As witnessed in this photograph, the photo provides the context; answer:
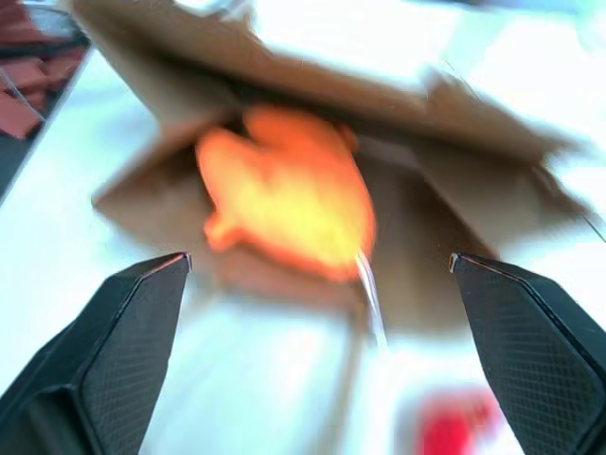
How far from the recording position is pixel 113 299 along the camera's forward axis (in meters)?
0.068

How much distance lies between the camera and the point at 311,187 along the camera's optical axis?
188 millimetres

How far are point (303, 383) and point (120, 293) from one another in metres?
0.129

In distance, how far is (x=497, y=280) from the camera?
0.081m

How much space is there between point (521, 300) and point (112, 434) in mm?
78

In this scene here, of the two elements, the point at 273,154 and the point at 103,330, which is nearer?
the point at 103,330

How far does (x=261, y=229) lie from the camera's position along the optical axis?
0.177m

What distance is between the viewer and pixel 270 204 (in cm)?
17.8

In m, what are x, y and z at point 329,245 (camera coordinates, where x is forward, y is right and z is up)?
(0.178, 0.015, -0.009)

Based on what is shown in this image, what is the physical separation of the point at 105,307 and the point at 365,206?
0.147m

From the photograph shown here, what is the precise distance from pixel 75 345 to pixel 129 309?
1.0cm

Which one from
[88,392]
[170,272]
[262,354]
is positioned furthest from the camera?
[262,354]

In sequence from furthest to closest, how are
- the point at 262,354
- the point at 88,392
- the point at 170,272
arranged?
the point at 262,354
the point at 170,272
the point at 88,392

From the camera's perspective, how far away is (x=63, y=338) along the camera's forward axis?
0.062m

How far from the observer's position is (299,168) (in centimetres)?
19.3

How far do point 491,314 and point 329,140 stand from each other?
0.143m

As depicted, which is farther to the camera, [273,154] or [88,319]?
[273,154]

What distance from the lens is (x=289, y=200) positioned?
0.593ft

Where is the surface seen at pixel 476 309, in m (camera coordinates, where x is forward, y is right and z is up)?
(0.093, 0.045, -0.021)

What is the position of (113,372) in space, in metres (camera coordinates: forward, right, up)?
(0.061, -0.031, -0.024)

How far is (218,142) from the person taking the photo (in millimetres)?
185

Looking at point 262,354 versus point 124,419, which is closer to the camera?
point 124,419
